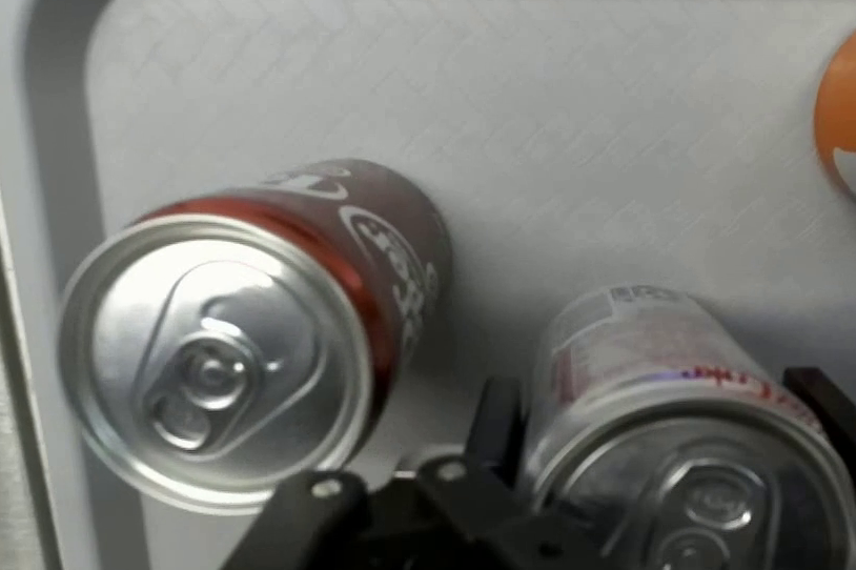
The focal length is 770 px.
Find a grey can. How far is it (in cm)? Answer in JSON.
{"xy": [683, 459], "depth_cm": 11.7}
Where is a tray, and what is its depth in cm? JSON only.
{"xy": [584, 94], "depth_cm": 21.6}
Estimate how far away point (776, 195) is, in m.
0.222
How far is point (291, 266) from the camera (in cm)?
12.8
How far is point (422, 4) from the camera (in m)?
0.211
